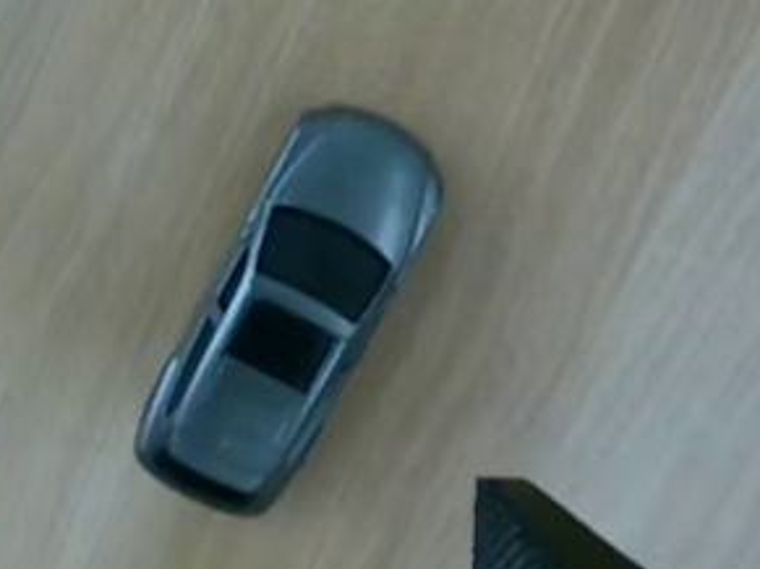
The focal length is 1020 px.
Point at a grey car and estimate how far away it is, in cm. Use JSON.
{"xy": [288, 317], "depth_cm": 15.6}
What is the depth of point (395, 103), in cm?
16.9
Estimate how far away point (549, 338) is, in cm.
17.4
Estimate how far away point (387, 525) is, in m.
0.18
